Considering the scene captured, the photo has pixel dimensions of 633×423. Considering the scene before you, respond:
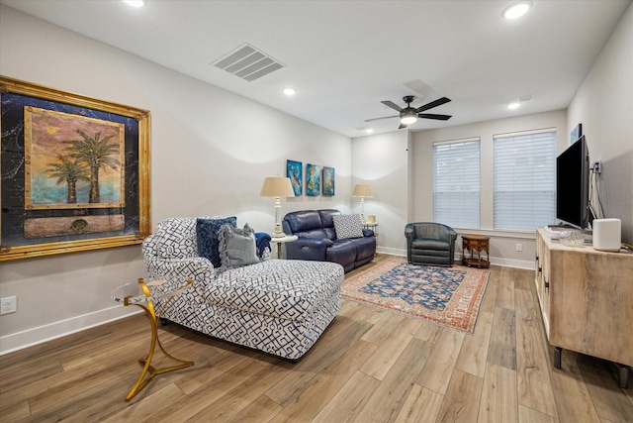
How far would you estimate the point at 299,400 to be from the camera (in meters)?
1.58

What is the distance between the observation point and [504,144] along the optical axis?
4754 millimetres

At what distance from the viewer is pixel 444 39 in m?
2.38

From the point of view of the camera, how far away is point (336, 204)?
19.1ft

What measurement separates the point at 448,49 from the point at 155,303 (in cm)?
369

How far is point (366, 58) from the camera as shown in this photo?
2.74 m

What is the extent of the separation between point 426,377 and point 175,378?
1.69 m

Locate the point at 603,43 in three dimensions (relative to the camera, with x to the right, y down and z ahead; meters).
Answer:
(2.63, -1.54, 2.41)

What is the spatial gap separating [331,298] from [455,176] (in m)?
4.17

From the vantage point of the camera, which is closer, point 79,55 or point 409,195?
point 79,55

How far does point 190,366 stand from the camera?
6.22 feet

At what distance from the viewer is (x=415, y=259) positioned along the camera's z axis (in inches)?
185

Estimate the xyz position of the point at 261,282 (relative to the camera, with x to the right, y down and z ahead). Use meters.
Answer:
(-0.42, 0.55, 2.03)

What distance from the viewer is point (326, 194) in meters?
5.47

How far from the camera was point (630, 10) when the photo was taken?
76.5 inches

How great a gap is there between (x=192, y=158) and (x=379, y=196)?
157 inches

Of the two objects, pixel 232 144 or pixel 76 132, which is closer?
pixel 76 132

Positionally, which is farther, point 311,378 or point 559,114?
point 559,114

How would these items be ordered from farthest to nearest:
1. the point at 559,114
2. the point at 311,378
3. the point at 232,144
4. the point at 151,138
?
the point at 559,114 > the point at 232,144 > the point at 151,138 > the point at 311,378

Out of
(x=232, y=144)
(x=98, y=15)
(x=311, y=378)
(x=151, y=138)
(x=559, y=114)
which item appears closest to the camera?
(x=311, y=378)

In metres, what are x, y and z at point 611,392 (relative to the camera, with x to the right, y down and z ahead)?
(1.82, 1.11, 1.62)

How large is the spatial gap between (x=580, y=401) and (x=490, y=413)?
588 mm

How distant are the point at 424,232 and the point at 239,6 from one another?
4543mm
